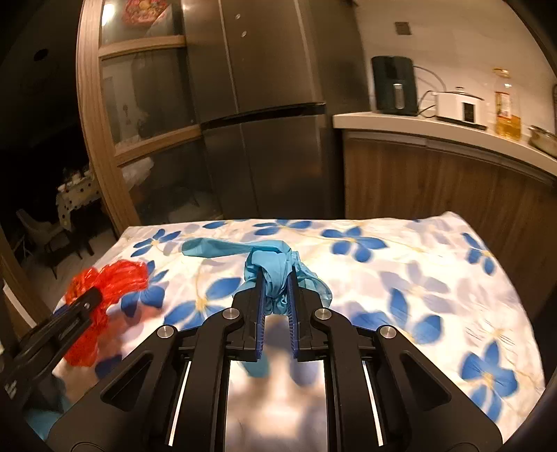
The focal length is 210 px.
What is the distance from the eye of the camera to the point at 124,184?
0.831 metres

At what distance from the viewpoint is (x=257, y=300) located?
8.8 centimetres

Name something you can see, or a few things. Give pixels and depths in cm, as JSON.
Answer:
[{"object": "fridge", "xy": [265, 104], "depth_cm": 70.5}]

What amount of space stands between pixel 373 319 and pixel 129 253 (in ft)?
1.340

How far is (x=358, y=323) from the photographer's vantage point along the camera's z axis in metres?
0.175

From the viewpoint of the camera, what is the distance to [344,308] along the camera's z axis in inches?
7.63

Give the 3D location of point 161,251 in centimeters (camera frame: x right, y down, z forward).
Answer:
(-20.2, 5.3, 33.3)

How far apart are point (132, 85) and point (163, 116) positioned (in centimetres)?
28.0

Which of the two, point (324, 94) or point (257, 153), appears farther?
point (257, 153)

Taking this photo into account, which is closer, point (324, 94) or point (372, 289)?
point (372, 289)

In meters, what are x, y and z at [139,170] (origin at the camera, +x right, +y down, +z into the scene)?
(-0.707, -0.262, 0.912)

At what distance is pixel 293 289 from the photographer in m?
0.097

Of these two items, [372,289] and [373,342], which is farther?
[372,289]

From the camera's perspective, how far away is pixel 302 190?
80.4cm

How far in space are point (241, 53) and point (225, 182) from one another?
672 mm

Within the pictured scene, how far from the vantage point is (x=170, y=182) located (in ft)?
3.599

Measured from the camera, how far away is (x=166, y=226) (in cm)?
42.4

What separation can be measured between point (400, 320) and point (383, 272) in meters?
0.076
